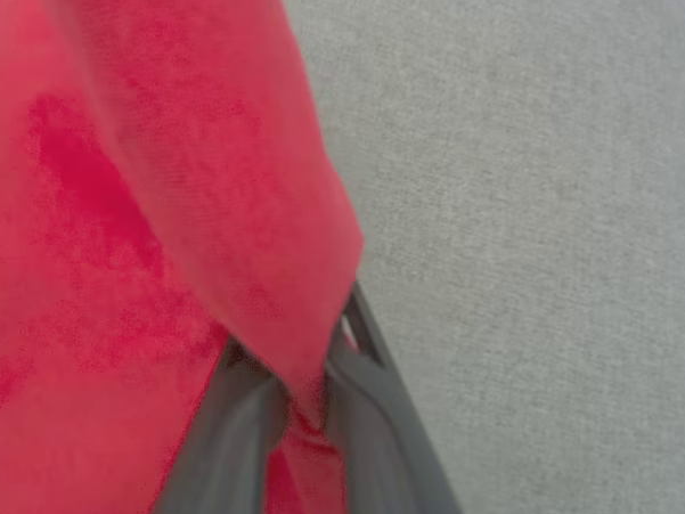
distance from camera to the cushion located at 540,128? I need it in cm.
26.7

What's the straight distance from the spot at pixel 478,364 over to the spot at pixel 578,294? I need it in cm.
5.9

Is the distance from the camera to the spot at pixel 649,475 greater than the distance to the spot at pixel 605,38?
no

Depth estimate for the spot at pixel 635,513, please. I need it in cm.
23.1

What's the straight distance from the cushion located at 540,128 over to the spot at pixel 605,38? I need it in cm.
7.7

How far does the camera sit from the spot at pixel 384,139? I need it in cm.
24.1

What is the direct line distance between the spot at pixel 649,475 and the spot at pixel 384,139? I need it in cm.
17.6

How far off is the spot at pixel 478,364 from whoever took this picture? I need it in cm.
22.7

